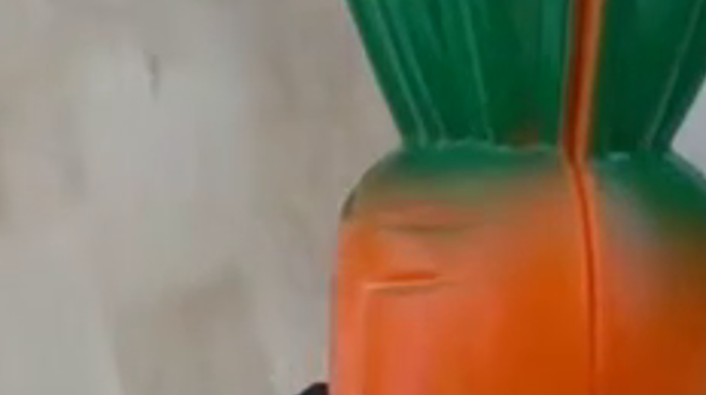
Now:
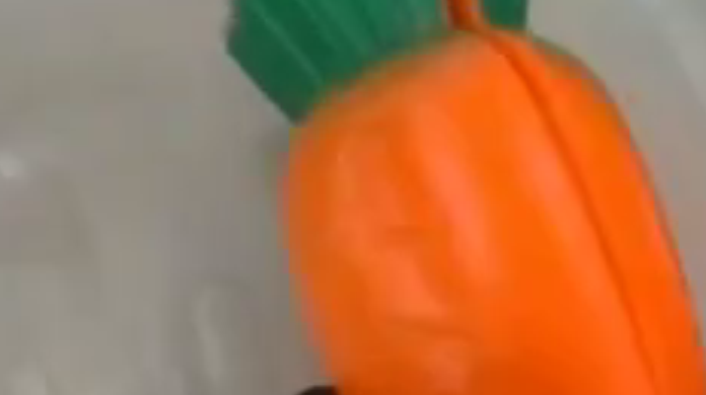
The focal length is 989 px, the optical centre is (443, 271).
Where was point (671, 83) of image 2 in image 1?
out of view
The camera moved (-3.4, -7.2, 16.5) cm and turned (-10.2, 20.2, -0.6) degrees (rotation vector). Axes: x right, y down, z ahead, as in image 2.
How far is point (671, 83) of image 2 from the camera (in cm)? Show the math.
Match in image 1: out of view, so can't triangulate
Depth ≈ 14.0 cm
